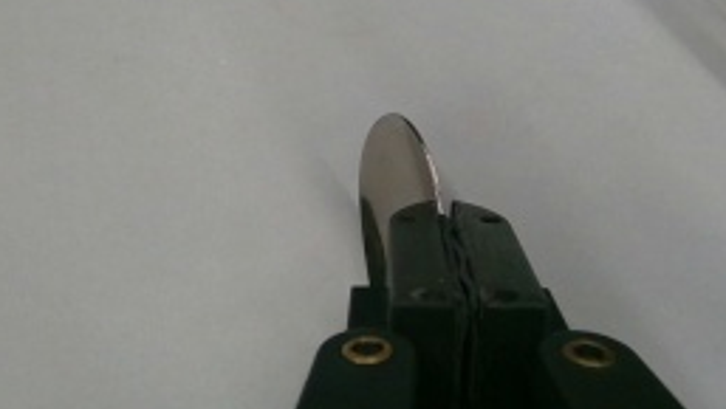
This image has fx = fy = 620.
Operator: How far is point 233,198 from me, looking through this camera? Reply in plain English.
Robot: In camera coordinates, point 233,198 has a depth of 13.4 centimeters.
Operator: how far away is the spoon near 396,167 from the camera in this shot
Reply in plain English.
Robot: Measured from the camera, the spoon near 396,167 is 10.8 centimeters away.
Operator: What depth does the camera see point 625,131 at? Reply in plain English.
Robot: The distance between the camera and point 625,131 comes out to 14.2 centimeters.
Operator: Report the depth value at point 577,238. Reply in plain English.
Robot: The distance between the lens and point 577,238 is 13.0 centimeters.
